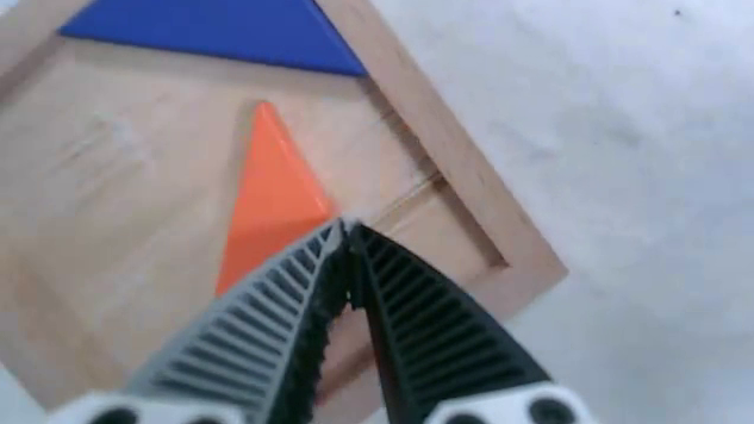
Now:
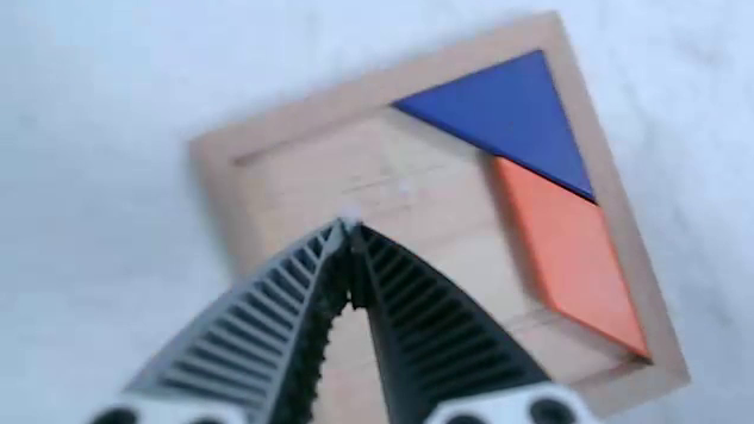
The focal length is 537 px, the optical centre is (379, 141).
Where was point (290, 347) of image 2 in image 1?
on the gripper
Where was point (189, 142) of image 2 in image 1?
out of view
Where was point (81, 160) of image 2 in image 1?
out of view
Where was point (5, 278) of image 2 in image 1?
out of view
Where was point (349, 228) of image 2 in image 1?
on the gripper
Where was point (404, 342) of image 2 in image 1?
on the gripper
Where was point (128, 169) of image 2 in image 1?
out of view
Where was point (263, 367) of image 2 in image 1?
on the gripper
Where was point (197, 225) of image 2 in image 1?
out of view
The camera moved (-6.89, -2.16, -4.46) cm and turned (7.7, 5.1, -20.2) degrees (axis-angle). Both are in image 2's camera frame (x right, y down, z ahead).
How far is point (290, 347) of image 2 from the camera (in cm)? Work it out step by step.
Match in image 1: it moves with the camera, so can't triangulate
Depth by eye ~ 8.8 cm
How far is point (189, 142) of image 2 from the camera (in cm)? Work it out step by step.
Match in image 1: out of view, so can't triangulate
Depth by eye ~ 16.4 cm
